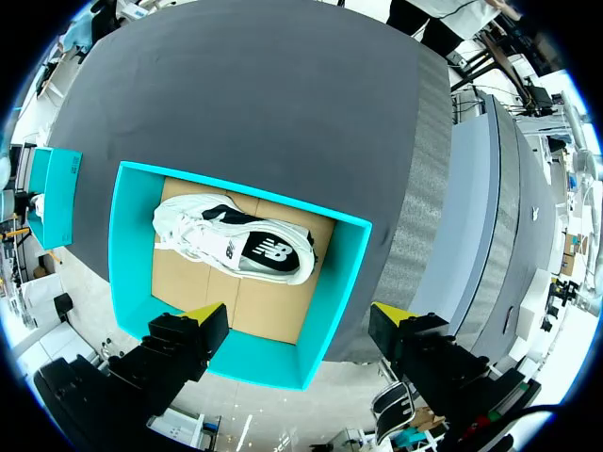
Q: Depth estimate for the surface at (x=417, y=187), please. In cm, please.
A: Its depth is about 38 centimeters.
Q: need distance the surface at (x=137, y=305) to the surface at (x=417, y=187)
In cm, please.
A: Around 66 centimeters, point to point.
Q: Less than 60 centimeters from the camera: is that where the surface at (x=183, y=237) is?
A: yes
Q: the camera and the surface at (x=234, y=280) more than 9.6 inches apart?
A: yes
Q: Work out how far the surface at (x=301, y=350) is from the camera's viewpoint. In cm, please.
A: Around 34 centimeters.
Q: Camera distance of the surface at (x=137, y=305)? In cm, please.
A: The surface at (x=137, y=305) sits about 29 centimeters away.
